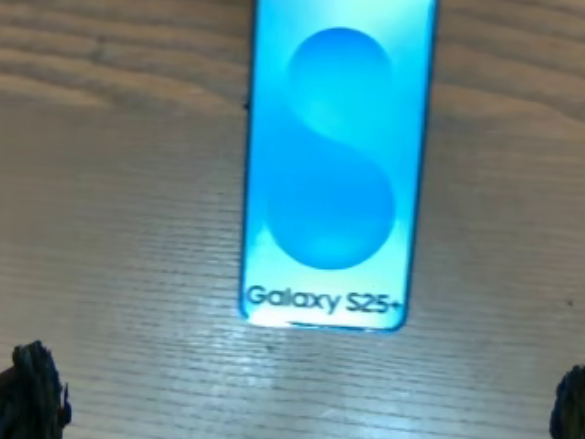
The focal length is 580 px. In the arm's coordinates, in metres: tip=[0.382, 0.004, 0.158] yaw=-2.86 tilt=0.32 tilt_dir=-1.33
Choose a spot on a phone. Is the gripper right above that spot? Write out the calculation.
Phone: at (345, 9)
Spot straight below the gripper: (299, 225)
Error right in the image ≈ 0.018 m
Error up in the image ≈ 0.090 m
Image right, in the arm's axes = (cos(yaw), sin(yaw)) = (cos(-2.86), sin(-2.86)) = (-0.961, -0.278)
Image up, in the arm's axes = (-sin(yaw), cos(yaw)) = (0.278, -0.961)
Move = error right × image right + error up × image up = 0.018 × (-0.961, -0.278) + 0.090 × (0.278, -0.961) = (0.008, -0.091) m
Target = tip + move = (0.382, 0.004) + (0.008, -0.091) = (0.390, -0.087) m
Distance to move = √(0.008² + (-0.091)²) = 0.091 m
Lined up (within 0.02 m)? 0.091 ≥ 0.02, so no
